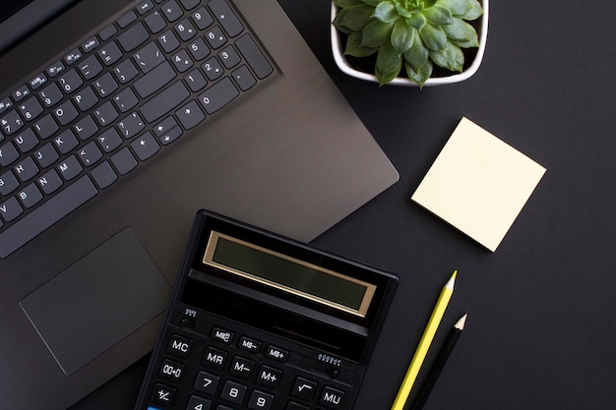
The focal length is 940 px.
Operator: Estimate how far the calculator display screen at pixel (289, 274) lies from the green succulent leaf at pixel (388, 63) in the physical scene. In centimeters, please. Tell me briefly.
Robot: About 17.1 cm, straight-line.
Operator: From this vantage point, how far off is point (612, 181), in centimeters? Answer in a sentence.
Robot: I'd say 74.9 cm.
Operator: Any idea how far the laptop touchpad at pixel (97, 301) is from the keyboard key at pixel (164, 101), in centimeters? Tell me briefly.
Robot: Looks like 15.7 cm.
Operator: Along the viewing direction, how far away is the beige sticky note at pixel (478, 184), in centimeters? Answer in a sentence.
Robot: The depth is 73.0 cm.
